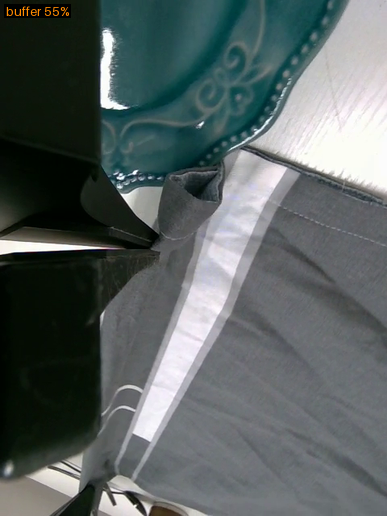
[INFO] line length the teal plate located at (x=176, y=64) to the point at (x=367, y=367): 0.198 meters
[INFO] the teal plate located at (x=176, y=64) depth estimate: 0.136 meters
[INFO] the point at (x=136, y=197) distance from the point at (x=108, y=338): 0.130 meters
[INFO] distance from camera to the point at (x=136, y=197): 0.188 meters
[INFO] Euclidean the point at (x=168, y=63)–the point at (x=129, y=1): 0.027 meters
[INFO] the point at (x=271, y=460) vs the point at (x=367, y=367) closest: the point at (x=367, y=367)
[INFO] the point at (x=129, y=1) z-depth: 0.127 meters
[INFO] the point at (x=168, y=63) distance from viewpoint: 0.136 meters
